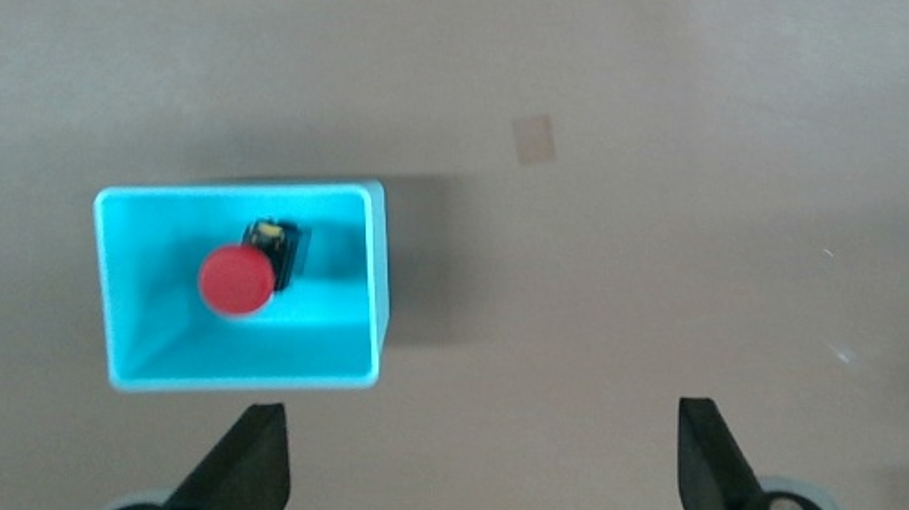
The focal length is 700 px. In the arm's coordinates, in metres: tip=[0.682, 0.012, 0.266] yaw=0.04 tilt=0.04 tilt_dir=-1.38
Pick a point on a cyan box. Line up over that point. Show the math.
Cyan box: pixel (372, 286)
Where the gripper would land: (511, 201)
Error right in the image ≈ -0.073 m
Error up in the image ≈ -0.030 m
Image right, in the arm's axes = (cos(yaw), sin(yaw)) = (cos(0.04), sin(0.04)) = (0.999, 0.040)
Image up, in the arm's axes = (-sin(yaw), cos(yaw)) = (-0.040, 0.999)
Move = error right × image right + error up × image up = -0.073 × (0.999, 0.040) + (-0.030) × (-0.040, 0.999) = (-0.072, -0.033) m
Goal = tip + move = (0.682, 0.012) + (-0.072, -0.033) = (0.610, -0.021) m
Distance to move = √((-0.072)² + (-0.033)²) = 0.079 m
Lined up already (within 0.02 m)? 0.079 ≥ 0.02, so no
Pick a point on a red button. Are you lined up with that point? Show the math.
Red button: pixel (238, 283)
Where the gripper would land: (511, 201)
Error right in the image ≈ -0.139 m
Error up in the image ≈ -0.023 m
Image right, in the arm's axes = (cos(yaw), sin(yaw)) = (cos(0.04), sin(0.04)) = (0.999, 0.040)
Image up, in the arm's axes = (-sin(yaw), cos(yaw)) = (-0.040, 0.999)
Move = error right × image right + error up × image up = -0.139 × (0.999, 0.040) + (-0.023) × (-0.040, 0.999) = (-0.138, -0.029) m
Goal = tip + move = (0.682, 0.012) + (-0.138, -0.029) = (0.544, -0.017) m
Distance to move = √((-0.138)² + (-0.029)²) = 0.141 m
Lined up (within 0.02 m)? 0.141 ≥ 0.02, so no
